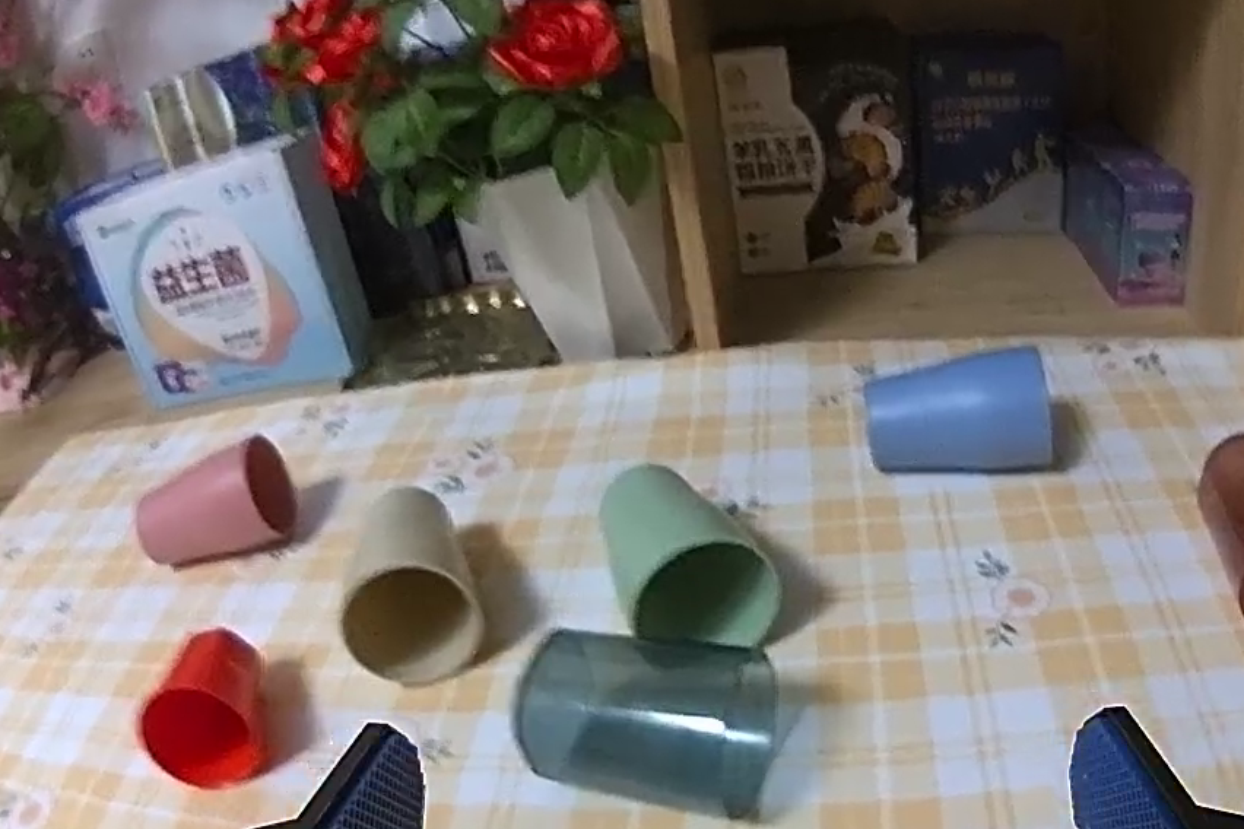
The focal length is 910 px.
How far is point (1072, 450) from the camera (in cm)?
53.3
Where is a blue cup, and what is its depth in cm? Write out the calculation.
Location: (984, 409)
Edges: (868, 420), (1051, 407)
Size in pixels = √((1051 − 868)² + (420 − 407)²) = 183 px
Physical size ≈ 10.4 cm
Depth = focal length × physical size / size in pixels = 910 × 10.4 / 183 = 51.7 cm
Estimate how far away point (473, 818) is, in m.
0.366
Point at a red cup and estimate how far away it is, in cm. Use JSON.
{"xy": [206, 718], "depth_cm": 40.5}
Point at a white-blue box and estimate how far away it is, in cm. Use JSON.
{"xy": [222, 264], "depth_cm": 73.1}
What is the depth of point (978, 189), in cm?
85.3
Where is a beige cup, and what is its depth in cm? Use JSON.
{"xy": [408, 613], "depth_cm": 45.9}
